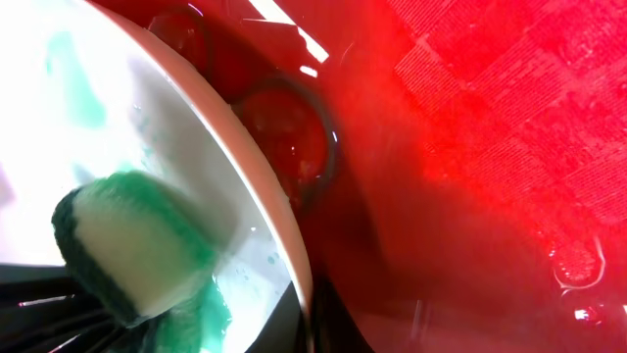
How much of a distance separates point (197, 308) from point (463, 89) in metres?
0.11

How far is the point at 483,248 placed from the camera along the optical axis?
7.4 cm

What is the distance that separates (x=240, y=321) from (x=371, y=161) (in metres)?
0.08

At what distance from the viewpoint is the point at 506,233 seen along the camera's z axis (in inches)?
2.77

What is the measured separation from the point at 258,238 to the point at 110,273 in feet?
0.14

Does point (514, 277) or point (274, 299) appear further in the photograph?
point (274, 299)

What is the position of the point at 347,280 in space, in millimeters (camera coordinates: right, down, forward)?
(11, 31, 93)

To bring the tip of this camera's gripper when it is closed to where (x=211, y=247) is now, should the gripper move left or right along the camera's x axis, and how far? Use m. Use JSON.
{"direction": "left", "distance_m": 0.034}

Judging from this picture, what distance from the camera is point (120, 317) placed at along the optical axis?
92mm

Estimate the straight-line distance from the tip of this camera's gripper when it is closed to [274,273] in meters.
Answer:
0.01

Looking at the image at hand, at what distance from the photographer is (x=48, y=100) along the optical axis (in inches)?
4.77

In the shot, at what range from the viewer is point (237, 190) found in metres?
0.10

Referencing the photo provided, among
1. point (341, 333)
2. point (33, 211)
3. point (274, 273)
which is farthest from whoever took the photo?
point (33, 211)

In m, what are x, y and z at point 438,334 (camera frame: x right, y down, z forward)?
(0.035, 0.044, 0.087)

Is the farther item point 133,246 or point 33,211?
point 33,211

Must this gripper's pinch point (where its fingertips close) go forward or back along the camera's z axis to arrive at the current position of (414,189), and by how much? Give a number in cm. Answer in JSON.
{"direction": "back", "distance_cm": 1.9}

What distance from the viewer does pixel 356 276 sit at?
0.09 meters

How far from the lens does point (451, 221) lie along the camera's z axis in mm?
75

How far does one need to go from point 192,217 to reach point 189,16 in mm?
63

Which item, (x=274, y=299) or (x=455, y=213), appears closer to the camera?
(x=455, y=213)

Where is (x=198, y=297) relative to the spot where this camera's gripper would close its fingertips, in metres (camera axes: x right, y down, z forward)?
(-0.041, 0.010, 0.021)

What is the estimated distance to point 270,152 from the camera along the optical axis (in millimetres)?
90

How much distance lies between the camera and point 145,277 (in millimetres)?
95

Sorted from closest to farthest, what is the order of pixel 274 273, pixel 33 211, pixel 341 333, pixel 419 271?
pixel 341 333 < pixel 419 271 < pixel 274 273 < pixel 33 211

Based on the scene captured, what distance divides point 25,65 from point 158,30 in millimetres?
65

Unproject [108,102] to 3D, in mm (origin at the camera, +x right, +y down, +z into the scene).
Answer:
(-70, -25, 108)
